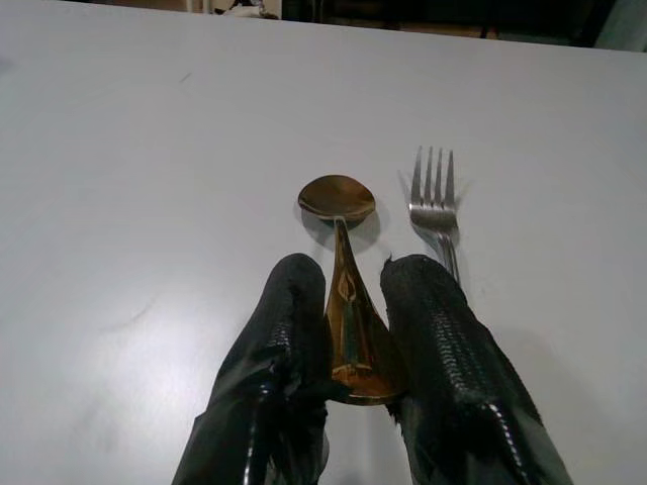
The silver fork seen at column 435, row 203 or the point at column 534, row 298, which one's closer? the point at column 534, row 298
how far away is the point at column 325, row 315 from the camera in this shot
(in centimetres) 9.0 cm
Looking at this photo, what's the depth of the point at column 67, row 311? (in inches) 6.5 in
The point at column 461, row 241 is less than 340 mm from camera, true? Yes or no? yes
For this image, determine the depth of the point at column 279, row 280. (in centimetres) 8.8 cm
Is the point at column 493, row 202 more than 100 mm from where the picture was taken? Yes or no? yes
